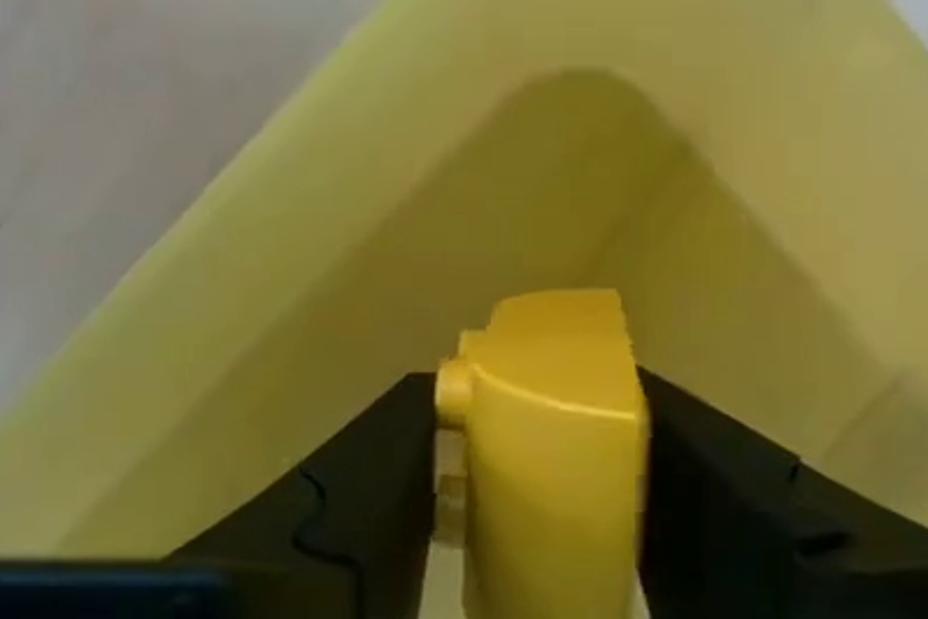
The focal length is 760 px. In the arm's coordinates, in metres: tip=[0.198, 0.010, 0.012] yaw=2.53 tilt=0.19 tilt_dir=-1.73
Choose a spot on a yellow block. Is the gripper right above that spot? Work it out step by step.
Yellow block: pixel (545, 452)
Where the gripper would land: (525, 400)
Gap right in the image ≈ 0.002 m
Gap up in the image ≈ 0.005 m (measured parallel to the ground, though from here the point appears below the landing spot)
Image right, in the arm's axes = (cos(yaw), sin(yaw)) = (cos(2.53), sin(2.53)) = (-0.819, 0.574)
Image up, in the arm's axes = (-sin(yaw), cos(yaw)) = (-0.574, -0.819)
Move = gap right · image right + gap up · image up = 0.002 · (-0.819, 0.574) + 0.005 · (-0.574, -0.819) = (-0.005, -0.003) m
Target = tip + move = (0.198, 0.010) + (-0.005, -0.003) = (0.193, 0.007) m
Length of the move = √((-0.005)² + (-0.003)²) = 0.006 m
Lined up (within 0.02 m)? 0.006 < 0.02, so yes
